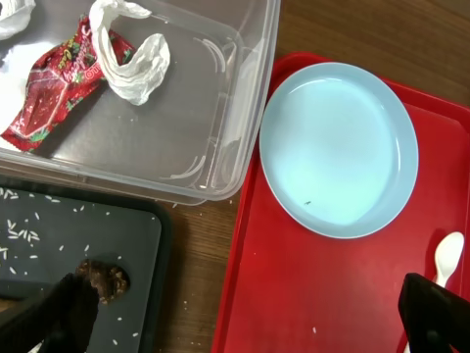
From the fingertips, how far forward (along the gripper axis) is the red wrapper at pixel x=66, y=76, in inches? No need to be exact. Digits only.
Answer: 8
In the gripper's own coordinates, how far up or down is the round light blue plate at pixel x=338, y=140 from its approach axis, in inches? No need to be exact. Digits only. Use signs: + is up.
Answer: -2
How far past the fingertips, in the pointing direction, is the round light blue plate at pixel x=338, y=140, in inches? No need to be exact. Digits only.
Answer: 10
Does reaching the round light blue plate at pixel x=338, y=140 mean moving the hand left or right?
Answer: right
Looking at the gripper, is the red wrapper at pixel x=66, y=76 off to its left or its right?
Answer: left
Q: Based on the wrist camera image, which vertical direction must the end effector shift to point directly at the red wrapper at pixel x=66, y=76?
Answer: up
